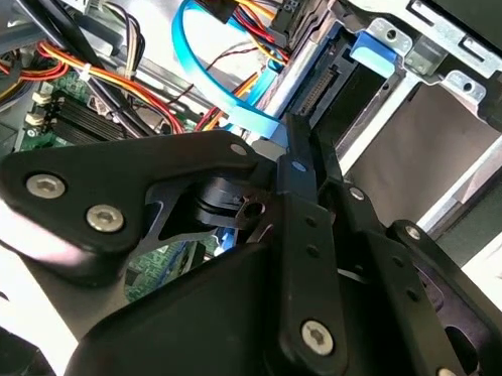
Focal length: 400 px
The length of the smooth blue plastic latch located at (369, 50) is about 1.6 centimeters.
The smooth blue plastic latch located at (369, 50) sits 14.1 centimeters from the camera.
